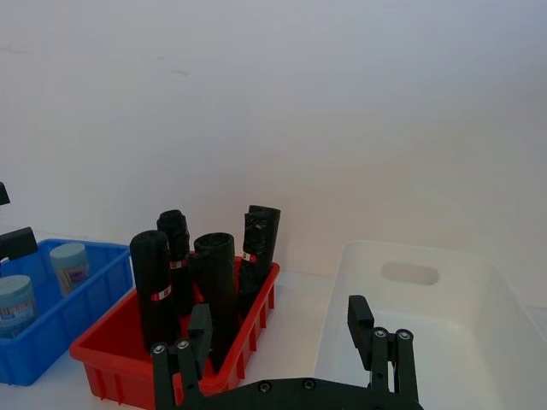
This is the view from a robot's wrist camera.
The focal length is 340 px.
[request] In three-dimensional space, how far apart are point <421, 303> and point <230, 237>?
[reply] approx 30.5 centimetres
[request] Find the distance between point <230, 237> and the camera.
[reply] It's 39.8 centimetres away.
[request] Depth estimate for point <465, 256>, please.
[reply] 45.2 centimetres.
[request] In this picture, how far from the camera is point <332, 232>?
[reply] Depth: 58.2 centimetres.
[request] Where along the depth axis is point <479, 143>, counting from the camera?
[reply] Point <479, 143> sits about 46.3 centimetres away.
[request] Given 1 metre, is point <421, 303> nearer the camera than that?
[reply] yes
